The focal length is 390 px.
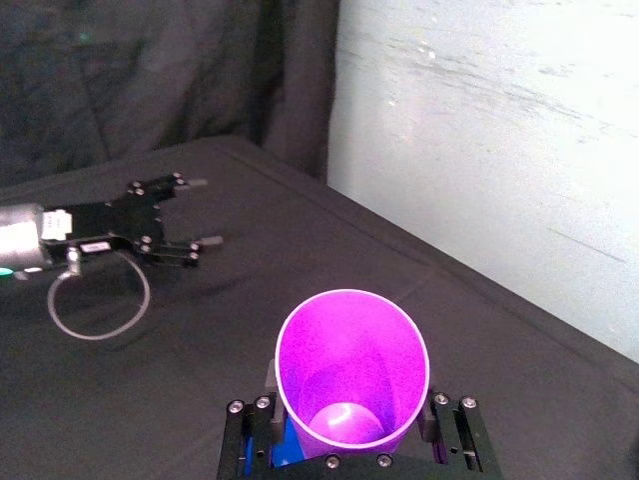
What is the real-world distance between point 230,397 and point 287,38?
0.713 metres

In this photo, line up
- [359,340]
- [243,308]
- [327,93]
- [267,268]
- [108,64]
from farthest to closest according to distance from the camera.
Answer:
[327,93], [108,64], [267,268], [243,308], [359,340]

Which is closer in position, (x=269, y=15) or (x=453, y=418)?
(x=453, y=418)

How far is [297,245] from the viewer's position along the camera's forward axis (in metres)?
0.553

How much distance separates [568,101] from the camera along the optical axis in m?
0.600

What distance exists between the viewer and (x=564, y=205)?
0.661 meters

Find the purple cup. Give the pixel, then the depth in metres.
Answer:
(349,366), 0.191 metres

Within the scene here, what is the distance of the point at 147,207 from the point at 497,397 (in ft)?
1.250

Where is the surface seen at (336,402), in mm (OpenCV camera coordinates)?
(7, 83, 209)

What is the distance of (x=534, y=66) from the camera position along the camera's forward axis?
2.029 ft

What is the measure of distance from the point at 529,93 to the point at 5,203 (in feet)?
2.836

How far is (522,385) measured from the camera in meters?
0.381

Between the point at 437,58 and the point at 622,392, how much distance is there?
62.3cm

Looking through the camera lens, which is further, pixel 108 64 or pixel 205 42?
pixel 205 42

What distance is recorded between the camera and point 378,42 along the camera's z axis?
83.2cm

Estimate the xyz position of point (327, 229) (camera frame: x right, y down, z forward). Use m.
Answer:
(0.007, -0.025, 0.588)

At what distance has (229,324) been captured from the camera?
0.433 metres

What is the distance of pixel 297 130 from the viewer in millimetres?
880
